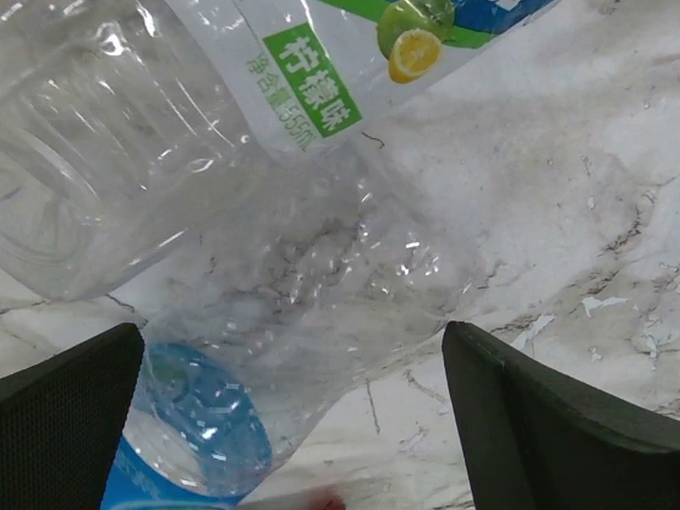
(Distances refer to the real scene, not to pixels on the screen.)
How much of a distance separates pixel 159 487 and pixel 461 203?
0.160m

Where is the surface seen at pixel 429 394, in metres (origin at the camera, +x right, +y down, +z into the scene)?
(0.038, 0.059, 0.224)

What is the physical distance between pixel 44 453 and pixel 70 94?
0.227ft

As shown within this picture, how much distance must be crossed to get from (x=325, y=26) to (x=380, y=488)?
0.705 feet

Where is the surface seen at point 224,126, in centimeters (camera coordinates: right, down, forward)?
(-2.3, -2.5, 10.4)

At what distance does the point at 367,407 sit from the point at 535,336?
7.4 centimetres

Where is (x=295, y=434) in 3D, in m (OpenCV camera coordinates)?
(-0.020, 0.078, 0.227)

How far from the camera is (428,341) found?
0.212 metres

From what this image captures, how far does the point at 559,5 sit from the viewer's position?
16.2 cm

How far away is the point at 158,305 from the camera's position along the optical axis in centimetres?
19.2

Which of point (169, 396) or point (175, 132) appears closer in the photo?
point (175, 132)

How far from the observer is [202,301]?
0.634 feet

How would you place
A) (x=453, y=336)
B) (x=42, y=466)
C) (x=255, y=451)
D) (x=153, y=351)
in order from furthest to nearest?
(x=255, y=451), (x=153, y=351), (x=453, y=336), (x=42, y=466)

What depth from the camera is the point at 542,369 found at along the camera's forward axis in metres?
0.107

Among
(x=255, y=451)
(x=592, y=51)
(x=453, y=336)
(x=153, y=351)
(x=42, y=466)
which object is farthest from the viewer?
(x=255, y=451)

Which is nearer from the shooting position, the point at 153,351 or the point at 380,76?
the point at 380,76

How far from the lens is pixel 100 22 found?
0.324ft

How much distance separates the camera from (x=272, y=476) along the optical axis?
0.236 m

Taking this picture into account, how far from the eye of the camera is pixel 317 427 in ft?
0.742

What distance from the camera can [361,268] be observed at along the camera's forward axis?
0.637 feet

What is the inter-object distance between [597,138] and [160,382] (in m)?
0.177

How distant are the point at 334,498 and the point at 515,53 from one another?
203 mm
